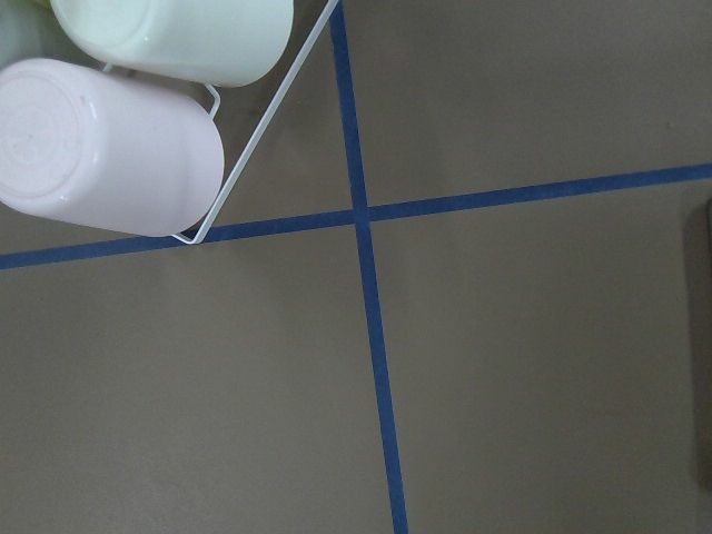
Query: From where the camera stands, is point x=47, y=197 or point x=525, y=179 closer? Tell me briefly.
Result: Point x=47, y=197, it seems.
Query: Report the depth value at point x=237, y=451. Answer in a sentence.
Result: I'd estimate 359mm.
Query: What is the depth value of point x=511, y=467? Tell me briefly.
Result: 353mm from the camera.
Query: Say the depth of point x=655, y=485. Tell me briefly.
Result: Maybe 351mm.
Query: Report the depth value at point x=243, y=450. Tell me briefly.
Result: Approximately 358mm.
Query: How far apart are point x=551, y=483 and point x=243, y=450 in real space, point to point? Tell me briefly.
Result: Approximately 213mm.
